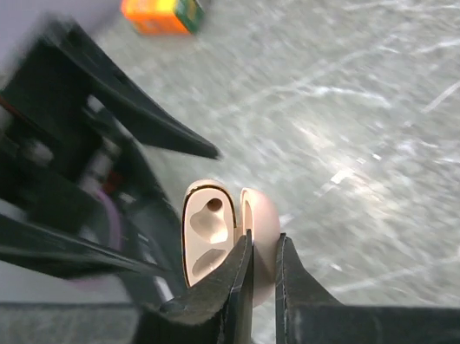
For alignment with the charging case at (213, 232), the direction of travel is left.
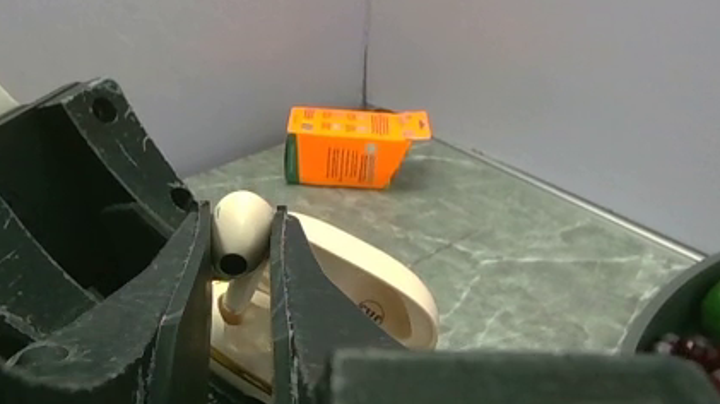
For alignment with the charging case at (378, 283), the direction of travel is right.
